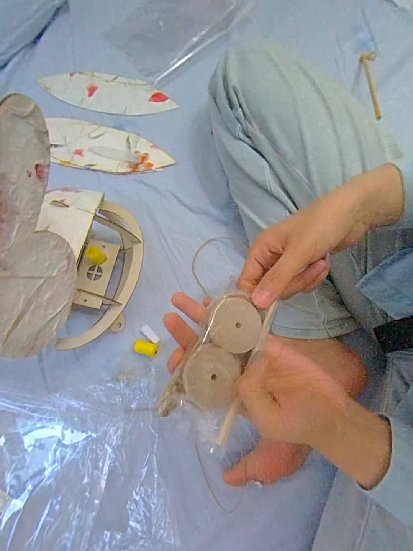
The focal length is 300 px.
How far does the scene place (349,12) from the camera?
57.3cm

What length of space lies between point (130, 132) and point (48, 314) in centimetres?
39.6

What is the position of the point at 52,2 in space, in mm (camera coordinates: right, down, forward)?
(-296, -524, 571)

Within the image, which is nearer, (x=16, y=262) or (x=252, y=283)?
(x=16, y=262)

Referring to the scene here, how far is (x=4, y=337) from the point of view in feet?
0.75

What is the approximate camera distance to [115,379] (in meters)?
0.43

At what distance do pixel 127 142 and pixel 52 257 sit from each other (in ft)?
1.12

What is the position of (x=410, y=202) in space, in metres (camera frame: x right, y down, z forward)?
(0.215, -0.077, 0.314)

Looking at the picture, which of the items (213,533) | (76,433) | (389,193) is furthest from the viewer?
(76,433)

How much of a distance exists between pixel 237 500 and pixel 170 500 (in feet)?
0.28

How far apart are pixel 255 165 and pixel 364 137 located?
137mm

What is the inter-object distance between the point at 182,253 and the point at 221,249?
6.2 cm

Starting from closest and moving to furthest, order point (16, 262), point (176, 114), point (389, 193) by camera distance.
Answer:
point (16, 262) → point (389, 193) → point (176, 114)

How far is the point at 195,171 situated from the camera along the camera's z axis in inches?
20.45

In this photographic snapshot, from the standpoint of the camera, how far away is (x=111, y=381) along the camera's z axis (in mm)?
434

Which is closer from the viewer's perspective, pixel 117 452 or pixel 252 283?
pixel 252 283

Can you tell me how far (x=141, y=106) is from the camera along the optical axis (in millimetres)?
558

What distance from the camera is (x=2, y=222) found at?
0.20 m

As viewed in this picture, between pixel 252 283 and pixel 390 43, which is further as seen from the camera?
pixel 390 43

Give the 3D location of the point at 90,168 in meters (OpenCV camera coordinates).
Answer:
(-0.204, -0.188, 0.523)

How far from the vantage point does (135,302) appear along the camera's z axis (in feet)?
1.50

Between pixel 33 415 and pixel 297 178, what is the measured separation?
498 millimetres

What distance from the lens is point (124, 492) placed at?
390 millimetres
